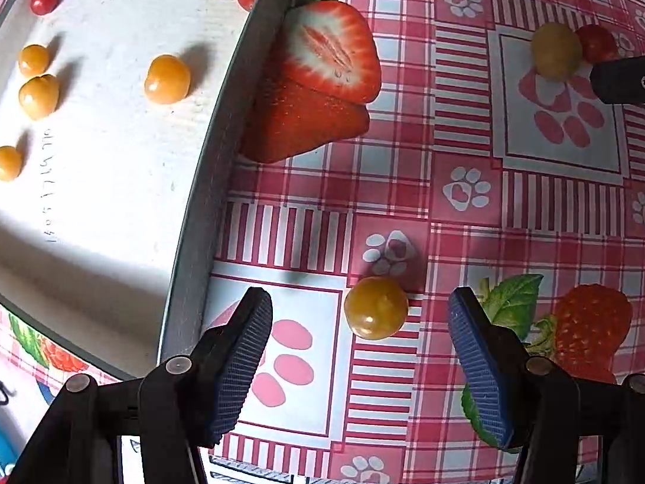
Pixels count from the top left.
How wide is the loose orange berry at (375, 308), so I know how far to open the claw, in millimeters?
23 millimeters
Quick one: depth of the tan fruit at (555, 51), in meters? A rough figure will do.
0.13 meters
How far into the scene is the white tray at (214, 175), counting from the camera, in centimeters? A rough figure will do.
12 centimeters
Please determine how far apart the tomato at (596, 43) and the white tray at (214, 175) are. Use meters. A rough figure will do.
0.18 meters
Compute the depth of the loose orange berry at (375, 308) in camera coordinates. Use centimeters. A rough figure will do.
12 centimeters
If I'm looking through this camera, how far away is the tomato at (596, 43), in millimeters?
135 millimeters
